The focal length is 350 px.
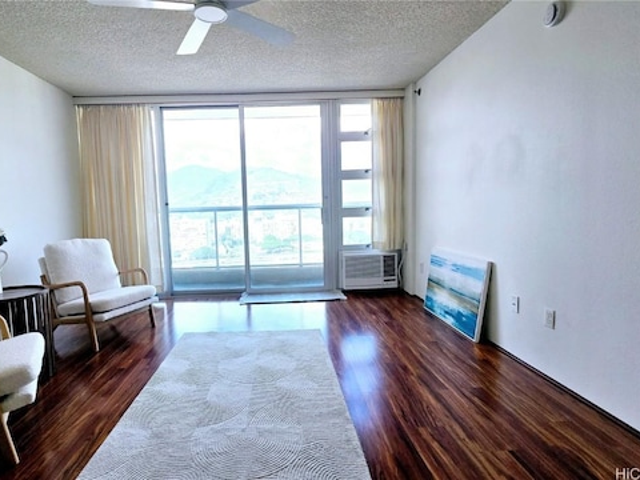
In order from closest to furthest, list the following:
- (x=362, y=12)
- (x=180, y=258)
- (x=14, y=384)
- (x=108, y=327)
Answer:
1. (x=14, y=384)
2. (x=362, y=12)
3. (x=108, y=327)
4. (x=180, y=258)

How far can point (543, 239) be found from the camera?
93.6 inches

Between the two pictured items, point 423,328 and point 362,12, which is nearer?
point 362,12

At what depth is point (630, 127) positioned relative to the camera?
1.81m

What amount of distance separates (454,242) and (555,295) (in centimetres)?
124

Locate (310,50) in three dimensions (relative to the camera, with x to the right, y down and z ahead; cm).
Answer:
(-10, -164, 305)

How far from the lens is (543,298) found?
2.40m

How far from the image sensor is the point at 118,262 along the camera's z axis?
4.05 meters

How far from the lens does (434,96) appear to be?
3.75 m

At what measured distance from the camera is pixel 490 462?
160 centimetres

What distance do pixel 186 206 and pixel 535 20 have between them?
3.74 m

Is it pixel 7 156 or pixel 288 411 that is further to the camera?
pixel 7 156

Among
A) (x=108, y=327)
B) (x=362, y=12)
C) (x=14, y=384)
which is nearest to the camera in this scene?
(x=14, y=384)

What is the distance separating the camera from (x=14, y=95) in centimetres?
289

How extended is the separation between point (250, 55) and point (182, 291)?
9.58 ft

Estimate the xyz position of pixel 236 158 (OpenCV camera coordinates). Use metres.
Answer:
(-1.06, -1.02, 4.32)

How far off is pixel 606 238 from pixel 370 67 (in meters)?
2.53

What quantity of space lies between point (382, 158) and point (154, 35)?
274 cm

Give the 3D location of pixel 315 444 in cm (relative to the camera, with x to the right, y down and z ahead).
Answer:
(-3, 94, 163)

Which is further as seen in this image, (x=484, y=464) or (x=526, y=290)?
(x=526, y=290)

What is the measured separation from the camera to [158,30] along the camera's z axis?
97.6 inches

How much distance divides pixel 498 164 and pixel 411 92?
72.9 inches

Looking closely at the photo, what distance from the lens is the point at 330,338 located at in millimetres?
3010
